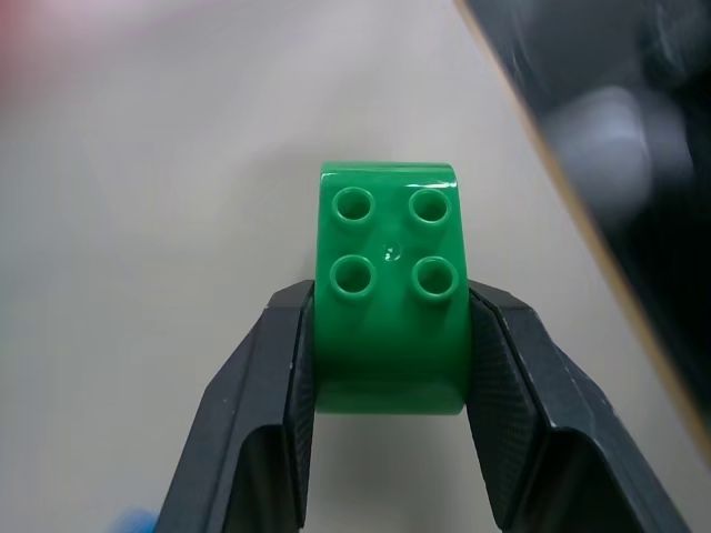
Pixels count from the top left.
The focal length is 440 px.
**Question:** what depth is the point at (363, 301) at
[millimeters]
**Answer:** 79mm

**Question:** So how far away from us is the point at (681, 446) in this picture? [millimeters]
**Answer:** 105mm

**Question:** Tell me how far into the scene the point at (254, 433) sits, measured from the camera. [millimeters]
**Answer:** 58mm

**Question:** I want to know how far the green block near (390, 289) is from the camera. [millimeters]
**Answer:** 81mm

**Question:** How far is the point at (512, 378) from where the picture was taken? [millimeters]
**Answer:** 64mm

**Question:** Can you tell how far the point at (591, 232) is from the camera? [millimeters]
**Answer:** 145mm

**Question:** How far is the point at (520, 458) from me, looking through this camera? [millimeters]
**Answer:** 62mm

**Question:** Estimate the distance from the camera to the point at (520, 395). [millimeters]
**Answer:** 61mm

